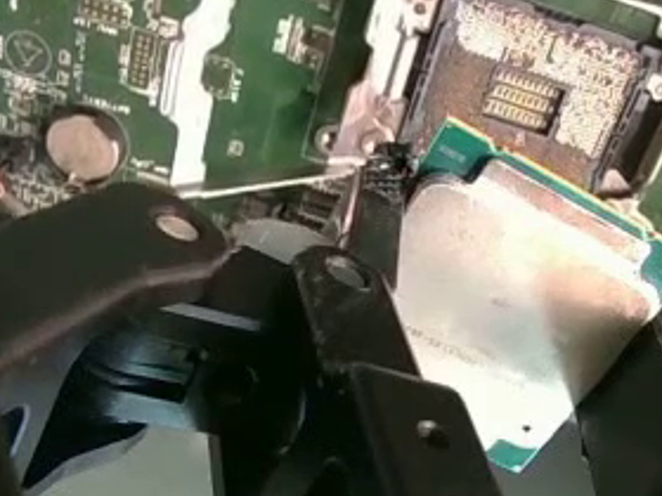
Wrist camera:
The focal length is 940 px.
How far is the surface at (523, 324) from the surface at (379, 381), in m?

0.06

How far is the cpu cover seen at (199, 83) from the surface at (169, 57), in m?

0.01

How far is the surface at (211, 124) from the surface at (504, 50), in m?

0.08

